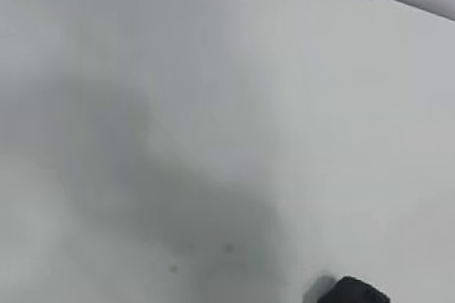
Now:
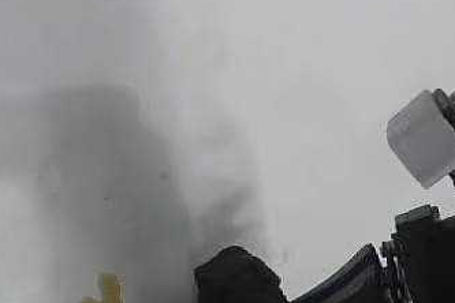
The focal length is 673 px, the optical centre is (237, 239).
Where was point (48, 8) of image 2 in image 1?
[125, 94]
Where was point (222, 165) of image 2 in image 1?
[283, 239]
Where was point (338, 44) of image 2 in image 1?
[396, 120]
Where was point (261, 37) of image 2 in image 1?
[322, 115]
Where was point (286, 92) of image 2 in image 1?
[345, 166]
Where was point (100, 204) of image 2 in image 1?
[167, 276]
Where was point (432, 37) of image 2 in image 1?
out of view
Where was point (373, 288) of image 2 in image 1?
moved
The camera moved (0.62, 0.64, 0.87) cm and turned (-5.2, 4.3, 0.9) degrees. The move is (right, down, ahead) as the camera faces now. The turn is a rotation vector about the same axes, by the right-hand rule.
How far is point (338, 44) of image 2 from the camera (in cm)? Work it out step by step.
Match in image 1: (396, 120)
Lens distortion: small
Corrected for the turn = (396, 120) rotated by (5.2, -4.3, -0.9) degrees = (344, 56)
Shift in y = 56 - 44 = 12 px
Pixels from centre = 56 - 239 = -183 px
Depth = (focal length * move down - pixels from centre * move ahead) / shift = (673 * 0.64 - (-183) * 0.87) / 12 = (430.72 - (-159.21)) / 12 = 589.93 / 12 = 49.2 cm
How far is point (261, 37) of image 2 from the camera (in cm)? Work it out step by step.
Match in image 1: (322, 115)
Lens distortion: small
Corrected for the turn = (322, 115) rotated by (5.2, -4.3, -0.9) degrees = (270, 51)
Shift in y = 51 - 37 = 14 px
Pixels from centre = 51 - 239 = -188 px
Depth = (focal length * move down - pixels from centre * move ahead) / shift = (673 * 0.64 - (-188) * 0.87) / 14 = (430.72 - (-163.56)) / 14 = 594.28 / 14 = 42.4 cm
